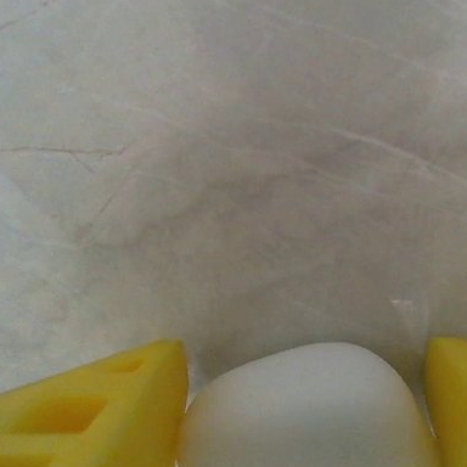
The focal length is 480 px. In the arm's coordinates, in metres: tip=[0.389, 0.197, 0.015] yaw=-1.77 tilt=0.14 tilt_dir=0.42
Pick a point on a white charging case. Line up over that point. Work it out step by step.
White charging case: at (304, 420)
Going straight down, the gripper lands at: (306, 364)
Offset right in the picture ≈ 0.001 m
Offset up in the picture ≈ 0.001 m
Picture right, in the arm's axes = (cos(yaw), sin(yaw)) = (cos(-1.77), sin(-1.77)) = (-0.198, -0.980)
Picture up, in the arm's axes = (-sin(yaw), cos(yaw)) = (0.980, -0.198)
Move = offset right * picture right + offset up * picture up = 0.001 * (-0.198, -0.980) + 0.001 * (0.980, -0.198) = (0.001, -0.001) m
New position = tip + move = (0.389, 0.197) + (0.001, -0.001) = (0.390, 0.196) m
Distance to move = sqrt(0.001^2 + (-0.001)^2) = 0.001 m
Lined up already (within 0.02 m)? 0.001 < 0.02, so yes
